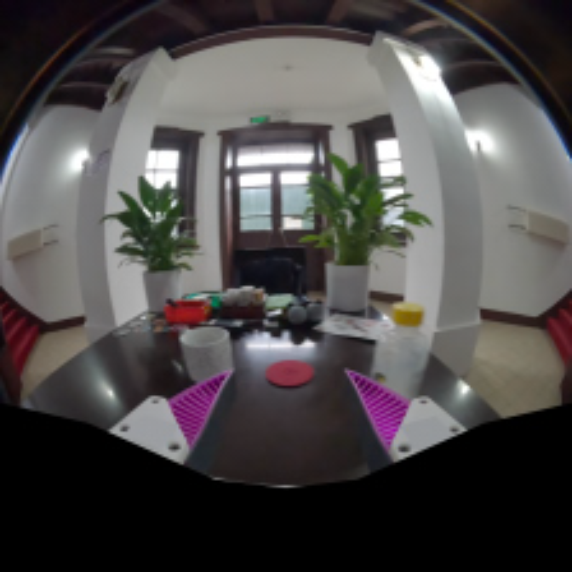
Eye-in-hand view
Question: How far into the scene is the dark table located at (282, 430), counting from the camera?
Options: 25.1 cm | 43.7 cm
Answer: 25.1 cm

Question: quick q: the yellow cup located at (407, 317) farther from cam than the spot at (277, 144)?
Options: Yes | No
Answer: No

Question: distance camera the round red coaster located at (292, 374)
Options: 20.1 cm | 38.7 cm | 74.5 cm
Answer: 38.7 cm

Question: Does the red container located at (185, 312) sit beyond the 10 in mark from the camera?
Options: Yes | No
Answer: Yes

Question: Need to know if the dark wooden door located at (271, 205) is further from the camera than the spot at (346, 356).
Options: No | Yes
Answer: Yes

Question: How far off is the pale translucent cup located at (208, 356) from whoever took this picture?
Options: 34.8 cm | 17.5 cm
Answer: 34.8 cm

